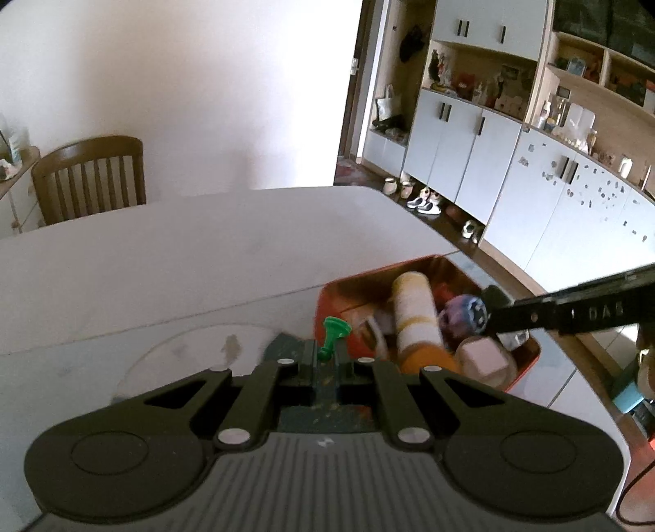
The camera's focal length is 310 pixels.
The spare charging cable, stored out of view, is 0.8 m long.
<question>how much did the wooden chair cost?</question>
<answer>Can't tell the chair's price from a photo.</answer>
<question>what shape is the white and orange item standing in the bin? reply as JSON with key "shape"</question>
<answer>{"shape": "cylinder"}</answer>
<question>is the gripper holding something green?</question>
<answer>Yes, it is.</answer>
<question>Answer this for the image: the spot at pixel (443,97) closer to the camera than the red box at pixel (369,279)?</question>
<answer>Nope</answer>
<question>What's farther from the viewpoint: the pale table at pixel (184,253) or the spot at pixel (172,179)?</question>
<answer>The spot at pixel (172,179)</answer>
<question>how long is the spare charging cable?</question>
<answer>0.8 m</answer>
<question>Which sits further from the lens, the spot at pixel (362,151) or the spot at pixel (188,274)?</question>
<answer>The spot at pixel (362,151)</answer>
